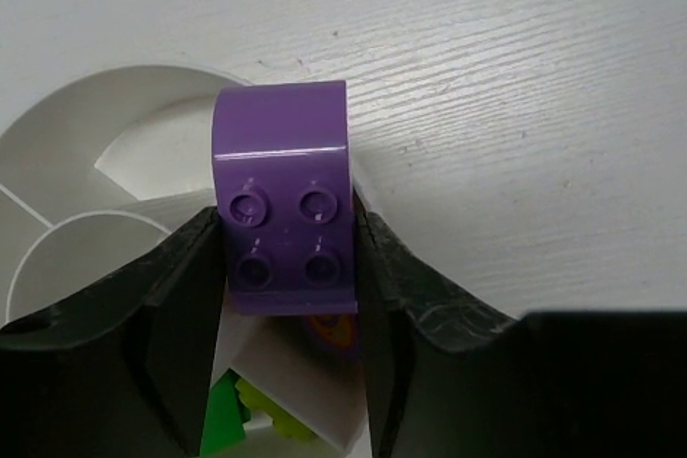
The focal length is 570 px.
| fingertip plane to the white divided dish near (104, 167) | 7.5 cm. |
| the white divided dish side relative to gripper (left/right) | Left. |
